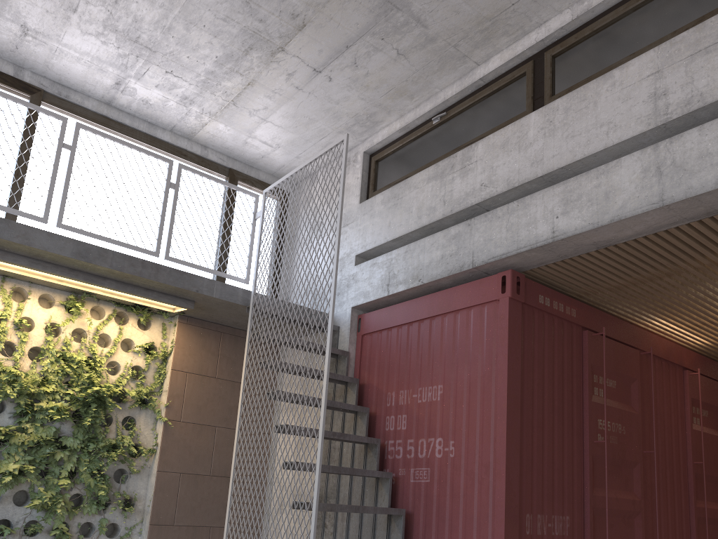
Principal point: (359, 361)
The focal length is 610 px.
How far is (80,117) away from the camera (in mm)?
6121

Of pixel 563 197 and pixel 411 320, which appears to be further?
pixel 411 320

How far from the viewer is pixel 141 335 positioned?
620 centimetres

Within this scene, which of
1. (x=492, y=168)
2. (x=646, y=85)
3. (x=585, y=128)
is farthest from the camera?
(x=492, y=168)

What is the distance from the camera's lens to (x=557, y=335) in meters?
5.12

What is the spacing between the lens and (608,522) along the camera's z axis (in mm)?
5213

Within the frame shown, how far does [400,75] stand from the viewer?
18.2ft

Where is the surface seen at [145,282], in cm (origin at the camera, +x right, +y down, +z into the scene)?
(-187, -70, 538)

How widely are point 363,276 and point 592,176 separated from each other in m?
2.50

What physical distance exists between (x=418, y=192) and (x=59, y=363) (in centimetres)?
367

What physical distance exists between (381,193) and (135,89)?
2.61 metres

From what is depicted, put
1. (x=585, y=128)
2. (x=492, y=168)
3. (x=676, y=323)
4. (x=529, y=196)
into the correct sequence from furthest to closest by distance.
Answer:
(x=676, y=323), (x=492, y=168), (x=529, y=196), (x=585, y=128)

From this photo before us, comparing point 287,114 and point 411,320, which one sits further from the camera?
point 287,114

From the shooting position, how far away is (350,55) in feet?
17.5

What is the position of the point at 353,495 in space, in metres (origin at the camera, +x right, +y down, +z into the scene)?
(-0.05, 1.21, 5.60)

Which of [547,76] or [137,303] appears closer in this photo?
[547,76]

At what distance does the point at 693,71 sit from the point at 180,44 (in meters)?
4.06

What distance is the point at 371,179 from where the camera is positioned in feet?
21.2

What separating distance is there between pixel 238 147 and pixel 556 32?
3.59 metres

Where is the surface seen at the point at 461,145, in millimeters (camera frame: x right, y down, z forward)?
(910, -1918, 5449)

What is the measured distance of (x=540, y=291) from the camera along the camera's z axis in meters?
5.00

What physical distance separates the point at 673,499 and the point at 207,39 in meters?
6.03

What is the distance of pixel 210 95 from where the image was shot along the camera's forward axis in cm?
602
